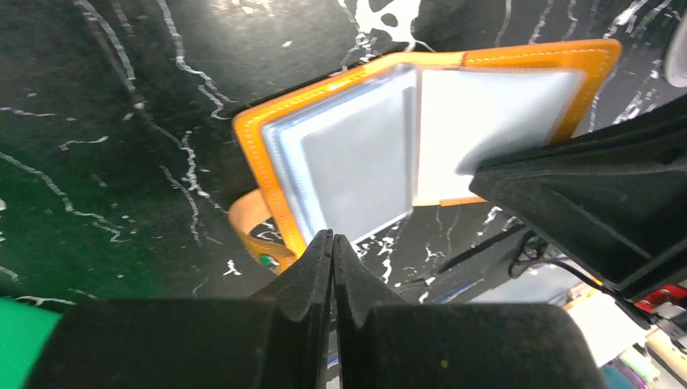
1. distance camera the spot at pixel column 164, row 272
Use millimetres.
About 174 mm.
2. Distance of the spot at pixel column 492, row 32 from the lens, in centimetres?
About 16.5 cm.
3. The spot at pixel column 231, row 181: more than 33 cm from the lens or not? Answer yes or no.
No.
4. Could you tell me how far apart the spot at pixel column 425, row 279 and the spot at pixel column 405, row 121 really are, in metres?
About 0.223 m.
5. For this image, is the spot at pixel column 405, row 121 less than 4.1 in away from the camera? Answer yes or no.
No.
